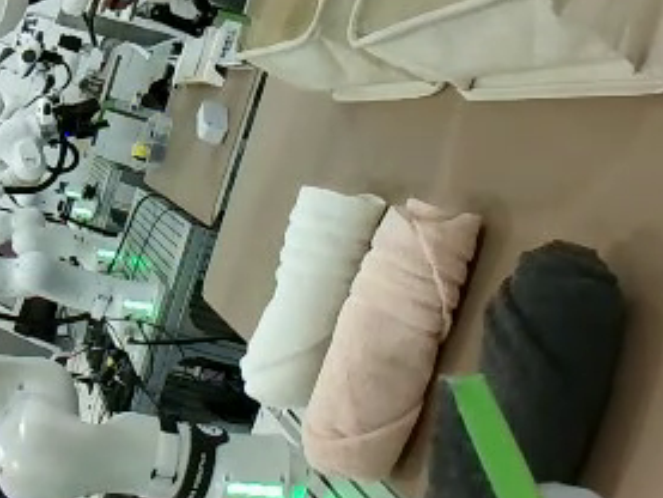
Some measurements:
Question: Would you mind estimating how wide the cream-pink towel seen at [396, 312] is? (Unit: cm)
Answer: 7.8 centimeters

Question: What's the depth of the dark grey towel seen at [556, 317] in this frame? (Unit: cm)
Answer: 43.4 centimeters

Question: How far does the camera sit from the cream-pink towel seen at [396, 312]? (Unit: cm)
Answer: 61.9 centimeters

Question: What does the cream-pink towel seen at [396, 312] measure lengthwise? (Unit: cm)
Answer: 21.4 centimeters

